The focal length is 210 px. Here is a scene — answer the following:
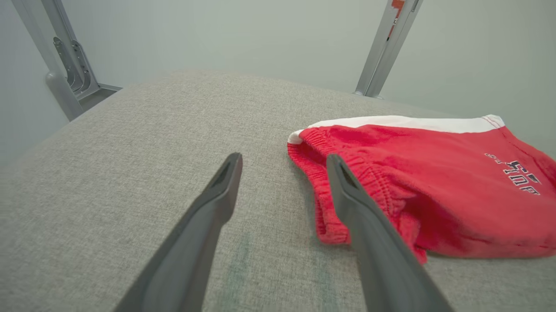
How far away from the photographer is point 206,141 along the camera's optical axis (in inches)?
8.38

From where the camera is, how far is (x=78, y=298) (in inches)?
4.38

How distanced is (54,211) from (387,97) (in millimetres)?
725

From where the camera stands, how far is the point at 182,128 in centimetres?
22.7

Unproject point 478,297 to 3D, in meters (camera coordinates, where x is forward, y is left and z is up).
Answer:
(0.131, -0.131, -0.099)

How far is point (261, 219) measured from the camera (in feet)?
0.513

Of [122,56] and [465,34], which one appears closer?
[465,34]

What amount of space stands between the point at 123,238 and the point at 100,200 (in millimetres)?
42

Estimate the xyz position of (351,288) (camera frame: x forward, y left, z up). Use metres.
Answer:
(0.129, -0.044, -0.088)

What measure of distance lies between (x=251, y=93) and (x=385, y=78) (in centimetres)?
47.6

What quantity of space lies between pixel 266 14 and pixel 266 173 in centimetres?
53.1

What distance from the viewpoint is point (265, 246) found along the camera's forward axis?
143mm

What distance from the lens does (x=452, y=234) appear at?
14.2 centimetres

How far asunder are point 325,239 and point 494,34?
2.249 ft

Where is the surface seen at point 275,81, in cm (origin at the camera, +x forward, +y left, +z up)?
(35.3, 0.6, 11.2)

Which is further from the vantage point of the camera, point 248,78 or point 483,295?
point 248,78

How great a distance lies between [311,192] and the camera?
178 millimetres

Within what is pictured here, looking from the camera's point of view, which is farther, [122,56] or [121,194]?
[122,56]

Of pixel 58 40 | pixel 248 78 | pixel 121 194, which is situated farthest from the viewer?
pixel 58 40

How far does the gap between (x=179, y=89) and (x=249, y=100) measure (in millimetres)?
102

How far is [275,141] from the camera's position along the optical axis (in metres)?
0.220

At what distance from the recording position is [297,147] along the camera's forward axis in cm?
19.5

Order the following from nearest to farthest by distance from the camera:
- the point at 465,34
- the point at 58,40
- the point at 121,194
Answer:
the point at 121,194 < the point at 465,34 < the point at 58,40
